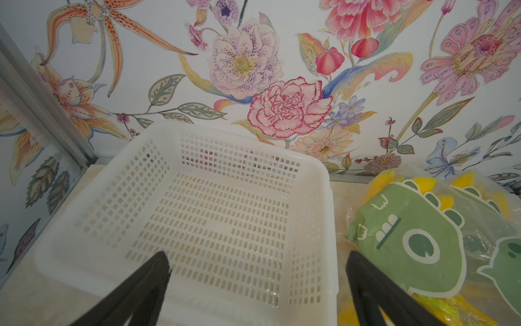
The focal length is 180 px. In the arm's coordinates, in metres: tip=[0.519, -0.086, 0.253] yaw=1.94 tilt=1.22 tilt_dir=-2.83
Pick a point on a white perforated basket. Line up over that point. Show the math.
White perforated basket: pixel (207, 195)
Where the gripper would land: (235, 313)
Error right in the image ~ -0.073 m
Error up in the image ~ 0.179 m
Image right, in the arm's axes = (cos(yaw), sin(yaw)) = (cos(1.94), sin(1.94)) = (-0.361, 0.933)
Image up, in the arm's axes = (-sin(yaw), cos(yaw)) = (-0.933, -0.361)
Move = error right * image right + error up * image up = -0.073 * (-0.361, 0.933) + 0.179 * (-0.933, -0.361) = (-0.141, -0.133) m
New position = tip + move = (0.519, -0.086) + (-0.141, -0.133) = (0.378, -0.219) m
Length of the move = sqrt((-0.141)**2 + (-0.133)**2) = 0.194 m
Lined up before the move (within 0.02 m)? 0.194 >= 0.02, so no
